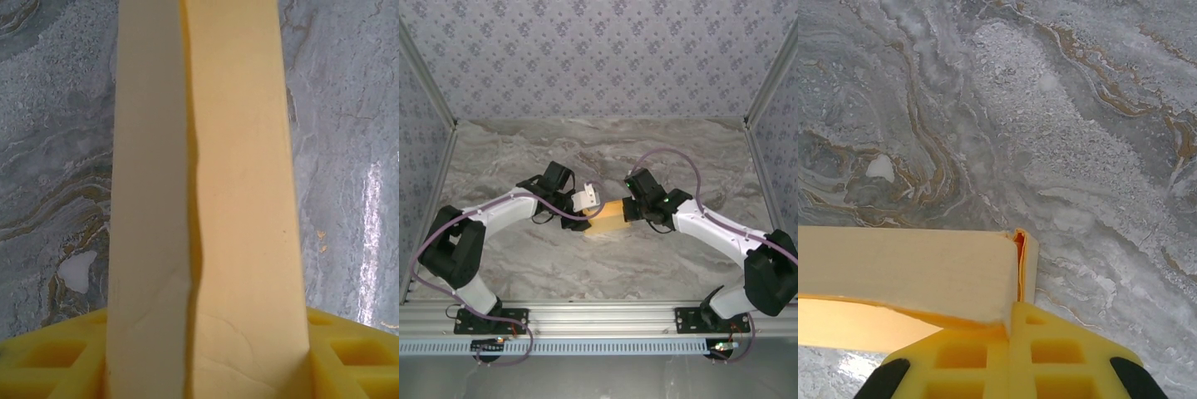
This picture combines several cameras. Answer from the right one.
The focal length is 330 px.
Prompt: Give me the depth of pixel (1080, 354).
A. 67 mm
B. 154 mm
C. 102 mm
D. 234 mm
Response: A

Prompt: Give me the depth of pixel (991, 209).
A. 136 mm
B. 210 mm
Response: B

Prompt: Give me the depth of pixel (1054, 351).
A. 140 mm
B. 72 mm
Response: B

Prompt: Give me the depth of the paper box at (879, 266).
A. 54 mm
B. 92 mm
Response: B

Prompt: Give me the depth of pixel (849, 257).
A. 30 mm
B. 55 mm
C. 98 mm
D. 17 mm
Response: C

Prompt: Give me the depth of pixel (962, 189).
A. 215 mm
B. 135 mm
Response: A

